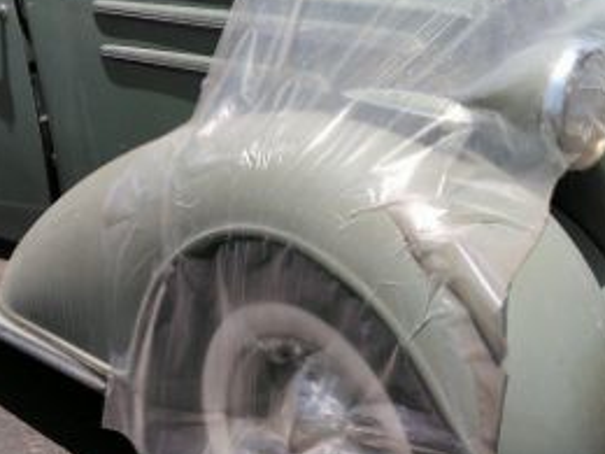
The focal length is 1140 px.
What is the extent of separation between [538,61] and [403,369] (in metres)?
0.62

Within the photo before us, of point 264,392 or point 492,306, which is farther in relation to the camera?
point 264,392

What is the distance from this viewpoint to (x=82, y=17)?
305cm

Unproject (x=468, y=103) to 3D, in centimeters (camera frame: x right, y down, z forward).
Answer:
(32, -23, 219)

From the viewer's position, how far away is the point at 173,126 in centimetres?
295

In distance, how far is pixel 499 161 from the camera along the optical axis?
6.99 feet

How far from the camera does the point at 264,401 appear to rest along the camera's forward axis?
243 cm

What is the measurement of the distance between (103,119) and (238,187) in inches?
36.8

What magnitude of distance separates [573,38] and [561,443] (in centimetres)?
76

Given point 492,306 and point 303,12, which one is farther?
point 303,12

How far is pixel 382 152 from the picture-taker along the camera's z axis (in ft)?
7.17

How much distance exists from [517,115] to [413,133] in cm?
20

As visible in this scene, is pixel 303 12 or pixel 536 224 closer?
pixel 536 224

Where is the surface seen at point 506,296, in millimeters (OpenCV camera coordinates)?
(350, 120, 1990)

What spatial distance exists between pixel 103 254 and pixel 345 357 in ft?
2.31

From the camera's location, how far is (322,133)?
2.27m

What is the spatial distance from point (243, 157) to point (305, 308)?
33 centimetres

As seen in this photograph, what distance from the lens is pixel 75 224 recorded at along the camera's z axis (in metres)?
2.71

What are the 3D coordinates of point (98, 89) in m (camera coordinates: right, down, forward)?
(-0.55, -0.37, 3.08)

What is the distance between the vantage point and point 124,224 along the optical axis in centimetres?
253

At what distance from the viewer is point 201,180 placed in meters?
2.36
